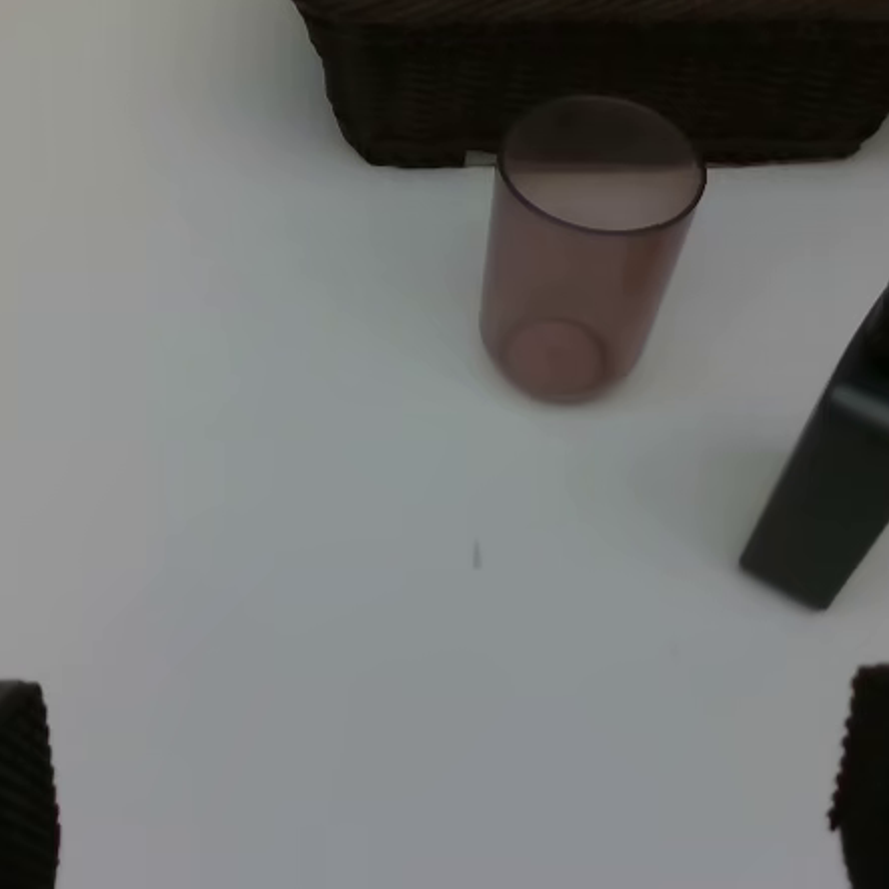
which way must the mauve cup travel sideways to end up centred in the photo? Left
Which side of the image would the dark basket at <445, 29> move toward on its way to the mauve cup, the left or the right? Right
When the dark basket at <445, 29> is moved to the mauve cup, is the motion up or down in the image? Down
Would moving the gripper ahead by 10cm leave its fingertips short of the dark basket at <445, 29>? Yes
